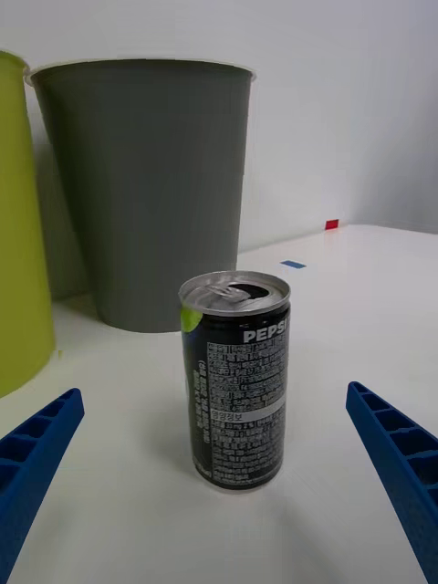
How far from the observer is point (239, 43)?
0.499m

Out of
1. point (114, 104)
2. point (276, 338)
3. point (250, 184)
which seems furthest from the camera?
point (250, 184)

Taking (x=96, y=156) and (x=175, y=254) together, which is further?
(x=175, y=254)

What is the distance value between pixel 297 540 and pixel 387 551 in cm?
3.8

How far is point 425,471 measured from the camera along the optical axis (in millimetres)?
105

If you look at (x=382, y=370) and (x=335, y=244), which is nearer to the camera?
(x=382, y=370)

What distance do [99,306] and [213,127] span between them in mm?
211

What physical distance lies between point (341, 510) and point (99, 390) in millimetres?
183

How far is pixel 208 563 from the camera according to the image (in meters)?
0.152

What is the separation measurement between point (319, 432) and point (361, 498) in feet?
0.157

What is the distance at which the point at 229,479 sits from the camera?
180 millimetres

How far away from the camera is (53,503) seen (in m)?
0.183

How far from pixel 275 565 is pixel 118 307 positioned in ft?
0.852

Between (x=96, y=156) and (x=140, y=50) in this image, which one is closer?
(x=96, y=156)

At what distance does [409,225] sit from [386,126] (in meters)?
0.279

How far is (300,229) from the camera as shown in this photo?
2.267 ft

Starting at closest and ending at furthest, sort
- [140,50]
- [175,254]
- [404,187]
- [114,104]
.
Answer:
[114,104]
[175,254]
[140,50]
[404,187]

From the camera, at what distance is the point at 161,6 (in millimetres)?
425

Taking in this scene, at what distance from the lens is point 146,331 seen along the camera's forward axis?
355 millimetres

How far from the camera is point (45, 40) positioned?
1.208 feet

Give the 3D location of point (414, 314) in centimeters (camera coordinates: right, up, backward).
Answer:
(20.2, -2.1, -36.6)

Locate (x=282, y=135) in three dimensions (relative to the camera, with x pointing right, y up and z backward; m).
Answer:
(0.107, 0.263, -0.593)

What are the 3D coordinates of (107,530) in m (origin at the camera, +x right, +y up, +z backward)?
(-0.052, -0.112, -0.168)
